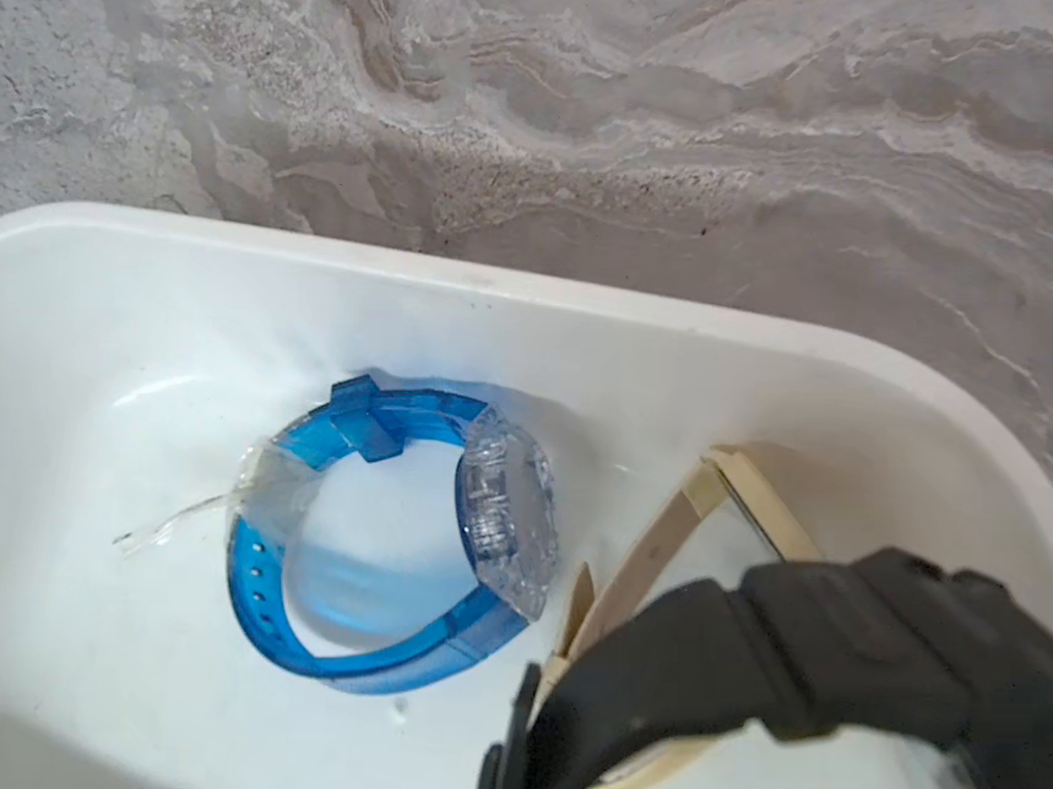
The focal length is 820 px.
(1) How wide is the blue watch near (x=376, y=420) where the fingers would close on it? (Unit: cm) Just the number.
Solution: 8.0
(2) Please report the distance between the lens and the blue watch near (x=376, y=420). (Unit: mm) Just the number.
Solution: 201
